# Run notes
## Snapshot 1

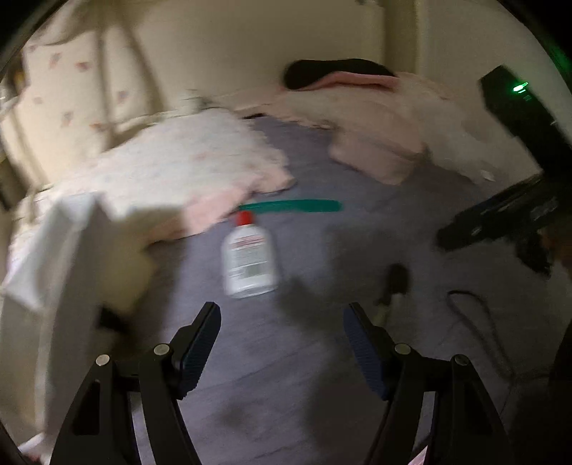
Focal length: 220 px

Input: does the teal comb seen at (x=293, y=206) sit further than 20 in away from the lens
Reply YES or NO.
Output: NO
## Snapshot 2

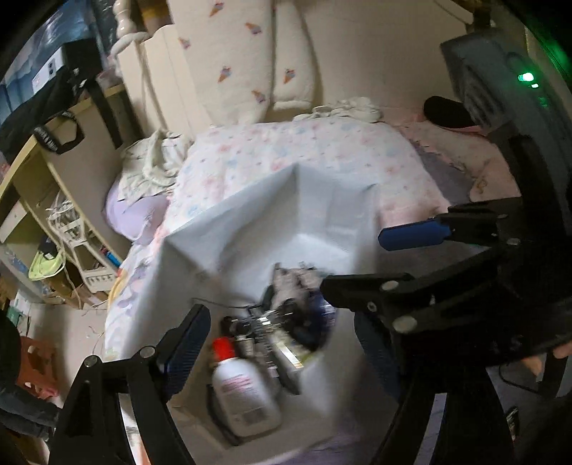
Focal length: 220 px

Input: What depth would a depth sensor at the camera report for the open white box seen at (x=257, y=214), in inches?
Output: That's 11.9 in.
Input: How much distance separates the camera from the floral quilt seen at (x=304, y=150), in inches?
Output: Estimated at 17.7 in.
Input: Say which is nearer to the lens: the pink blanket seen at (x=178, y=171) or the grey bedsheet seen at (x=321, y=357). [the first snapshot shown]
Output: Should be the grey bedsheet.
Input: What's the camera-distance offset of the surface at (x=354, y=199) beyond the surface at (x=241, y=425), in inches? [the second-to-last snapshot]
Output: by 7.7 in
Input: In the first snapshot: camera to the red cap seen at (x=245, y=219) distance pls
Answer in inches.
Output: Maybe 12.5 in.
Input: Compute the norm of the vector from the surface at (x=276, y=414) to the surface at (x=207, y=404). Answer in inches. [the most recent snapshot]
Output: Approximately 3.5 in.
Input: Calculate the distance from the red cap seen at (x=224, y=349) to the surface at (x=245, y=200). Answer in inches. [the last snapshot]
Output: The distance is about 7.3 in.
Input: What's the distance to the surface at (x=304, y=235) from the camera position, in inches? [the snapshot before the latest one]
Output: Around 12.4 in.
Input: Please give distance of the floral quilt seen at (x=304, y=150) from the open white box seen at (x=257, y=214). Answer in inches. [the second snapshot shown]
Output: Approximately 9.1 in.
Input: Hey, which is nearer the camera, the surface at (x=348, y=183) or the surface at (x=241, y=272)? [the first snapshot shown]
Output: The surface at (x=241, y=272), I think.
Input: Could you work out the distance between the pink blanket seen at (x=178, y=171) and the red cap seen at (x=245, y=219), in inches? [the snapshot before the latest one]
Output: The distance is about 6.8 in.
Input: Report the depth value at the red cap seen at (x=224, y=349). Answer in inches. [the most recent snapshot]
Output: I'd say 9.1 in.
